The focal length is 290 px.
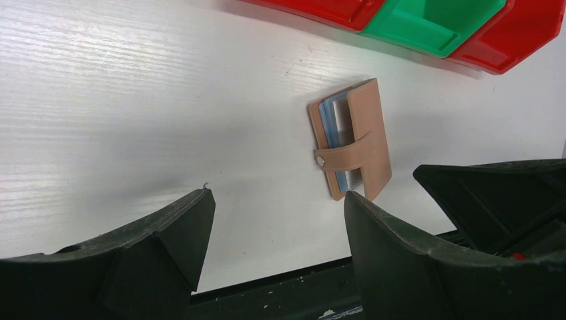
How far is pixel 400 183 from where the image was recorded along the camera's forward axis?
0.355 meters

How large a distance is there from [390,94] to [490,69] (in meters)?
0.145

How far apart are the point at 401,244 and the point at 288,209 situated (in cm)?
20.6

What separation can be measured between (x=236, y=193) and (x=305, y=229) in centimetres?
8.8

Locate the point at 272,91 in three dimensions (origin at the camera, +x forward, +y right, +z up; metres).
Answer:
(0.250, -0.012, 0.062)

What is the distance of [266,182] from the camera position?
26.4 cm

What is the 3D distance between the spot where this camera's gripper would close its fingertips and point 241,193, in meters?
0.110

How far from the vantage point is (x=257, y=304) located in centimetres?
28.4

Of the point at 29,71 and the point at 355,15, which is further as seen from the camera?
the point at 355,15

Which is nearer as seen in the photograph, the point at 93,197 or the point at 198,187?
the point at 93,197

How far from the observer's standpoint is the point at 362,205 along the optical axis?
11.6cm

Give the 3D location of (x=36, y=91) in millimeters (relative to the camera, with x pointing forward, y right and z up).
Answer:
(174, -152, 44)

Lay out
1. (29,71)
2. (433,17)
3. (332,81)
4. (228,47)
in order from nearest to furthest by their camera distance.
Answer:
(29,71) < (228,47) < (332,81) < (433,17)

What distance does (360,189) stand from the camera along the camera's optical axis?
0.301 m

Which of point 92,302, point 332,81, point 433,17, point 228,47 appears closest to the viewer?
point 92,302

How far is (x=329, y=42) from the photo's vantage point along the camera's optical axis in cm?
26.8

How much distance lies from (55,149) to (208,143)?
9.9 cm

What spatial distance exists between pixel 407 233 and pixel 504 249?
0.135 m

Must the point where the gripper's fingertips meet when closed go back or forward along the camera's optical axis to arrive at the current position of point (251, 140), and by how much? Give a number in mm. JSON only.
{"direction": "forward", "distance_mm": 99}

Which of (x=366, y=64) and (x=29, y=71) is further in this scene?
(x=366, y=64)

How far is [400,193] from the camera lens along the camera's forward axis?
35.9 cm

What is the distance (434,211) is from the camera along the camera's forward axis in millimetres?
402

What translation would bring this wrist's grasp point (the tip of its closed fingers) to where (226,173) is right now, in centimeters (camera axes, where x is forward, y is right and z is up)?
(9.4, -4.6, 0.8)

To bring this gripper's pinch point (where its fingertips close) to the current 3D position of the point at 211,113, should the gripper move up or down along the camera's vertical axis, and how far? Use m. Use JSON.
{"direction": "up", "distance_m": 0.056}

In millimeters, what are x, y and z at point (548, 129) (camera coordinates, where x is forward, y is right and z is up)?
(530, 484, 64)

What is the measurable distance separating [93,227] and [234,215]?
4.12 inches

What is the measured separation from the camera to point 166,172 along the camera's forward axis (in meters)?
0.220
